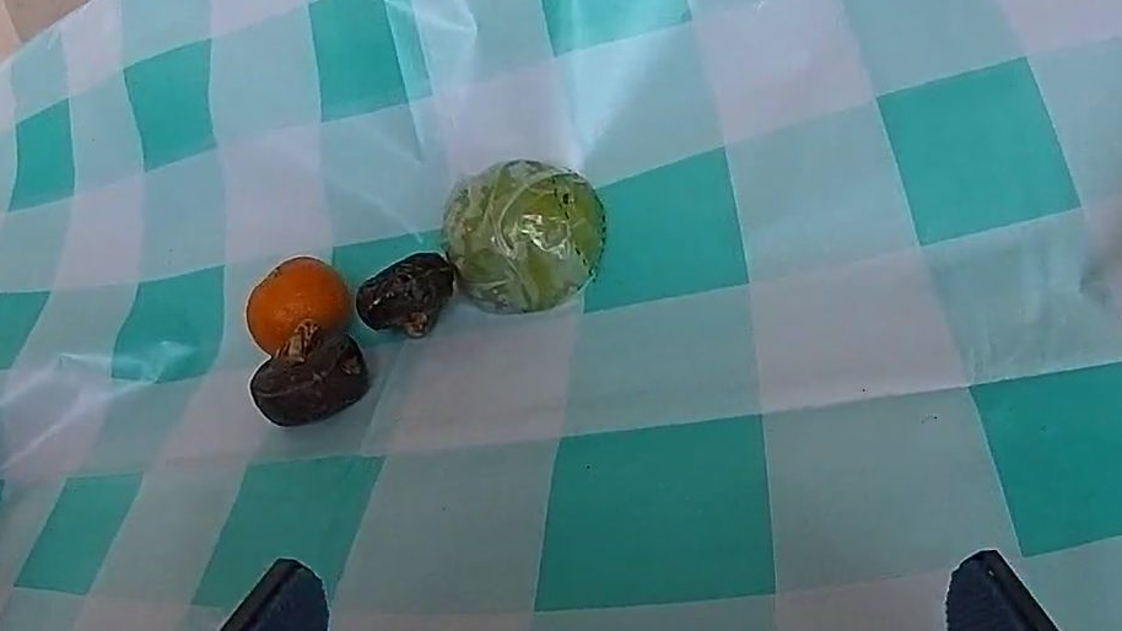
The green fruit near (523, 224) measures 6 cm across.
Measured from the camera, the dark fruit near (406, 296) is 26 cm away.
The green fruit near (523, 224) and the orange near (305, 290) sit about 9 cm from each other.
